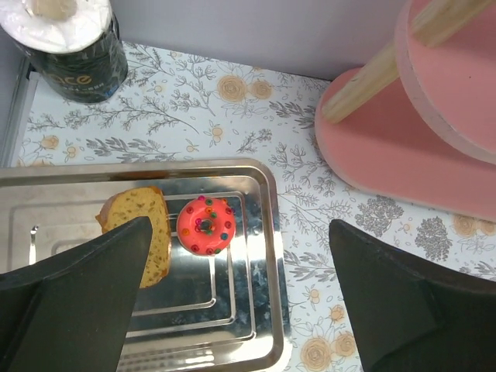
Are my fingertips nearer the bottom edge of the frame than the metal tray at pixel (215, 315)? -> No
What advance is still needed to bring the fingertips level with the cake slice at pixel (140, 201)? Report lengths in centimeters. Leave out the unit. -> 12.3
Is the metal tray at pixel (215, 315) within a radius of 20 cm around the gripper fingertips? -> No
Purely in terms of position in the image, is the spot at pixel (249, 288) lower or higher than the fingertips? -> Lower
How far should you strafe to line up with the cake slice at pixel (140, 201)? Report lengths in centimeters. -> left 11.2
